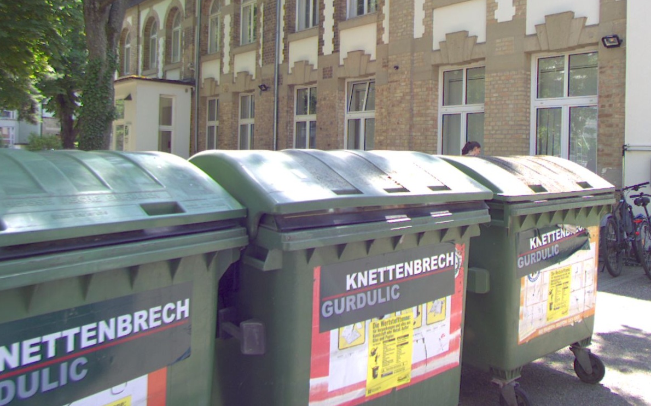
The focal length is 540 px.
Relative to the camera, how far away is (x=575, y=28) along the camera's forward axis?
8.79m

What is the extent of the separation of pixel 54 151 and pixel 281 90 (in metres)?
13.6

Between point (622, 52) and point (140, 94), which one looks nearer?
point (622, 52)

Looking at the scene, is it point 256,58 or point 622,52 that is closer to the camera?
point 622,52

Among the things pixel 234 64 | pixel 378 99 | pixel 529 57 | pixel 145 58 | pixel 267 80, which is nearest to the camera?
pixel 529 57

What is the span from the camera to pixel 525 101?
9664 mm

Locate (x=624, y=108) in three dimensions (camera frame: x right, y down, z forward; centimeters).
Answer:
(467, -142, 834)

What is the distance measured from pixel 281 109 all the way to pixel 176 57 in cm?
760

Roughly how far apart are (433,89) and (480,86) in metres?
0.96

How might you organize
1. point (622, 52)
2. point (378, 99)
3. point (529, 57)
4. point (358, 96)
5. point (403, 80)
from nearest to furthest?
1. point (622, 52)
2. point (529, 57)
3. point (403, 80)
4. point (378, 99)
5. point (358, 96)

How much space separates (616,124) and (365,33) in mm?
6100

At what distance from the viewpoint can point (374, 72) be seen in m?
12.7

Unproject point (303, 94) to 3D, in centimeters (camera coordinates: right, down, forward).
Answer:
(-62, -297, 1529)

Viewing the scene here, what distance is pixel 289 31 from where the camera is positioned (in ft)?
48.2

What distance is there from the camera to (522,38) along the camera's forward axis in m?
9.55

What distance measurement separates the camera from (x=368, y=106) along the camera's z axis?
13.5 meters

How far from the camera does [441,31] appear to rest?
430 inches

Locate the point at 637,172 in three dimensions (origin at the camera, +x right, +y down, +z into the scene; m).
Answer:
(4.73, -0.44, 8.19)

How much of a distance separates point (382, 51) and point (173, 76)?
1080cm

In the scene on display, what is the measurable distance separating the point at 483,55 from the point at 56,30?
35.3 ft

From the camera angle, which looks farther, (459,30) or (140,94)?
(140,94)

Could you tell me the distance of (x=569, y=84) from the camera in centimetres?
923

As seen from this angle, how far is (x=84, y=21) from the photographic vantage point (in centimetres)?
990
